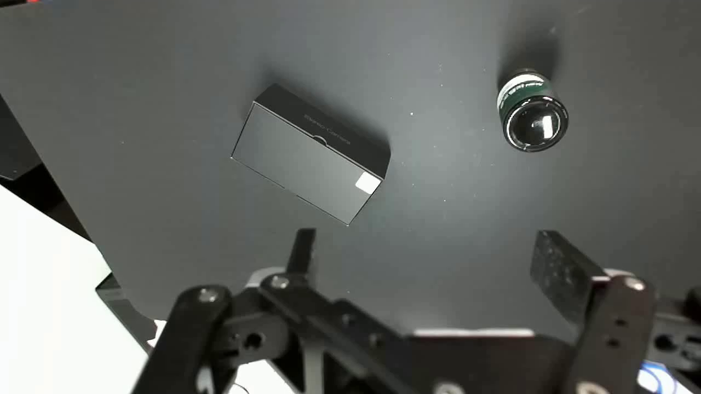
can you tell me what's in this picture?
an open black gripper is over a dark grey surface with a long dark box and a small dark container with a black lid and a green and white label on it.
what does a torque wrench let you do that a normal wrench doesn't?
it lets you tighten a bolt to a specific torque.
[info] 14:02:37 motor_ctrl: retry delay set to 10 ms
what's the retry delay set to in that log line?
the retry delay is set to 10 ms.
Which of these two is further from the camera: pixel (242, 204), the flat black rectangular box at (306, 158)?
Pixel (242, 204).
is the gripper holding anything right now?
no, its jaws are open and it isn't holding anything.
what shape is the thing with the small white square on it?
it's a long rectangular box.
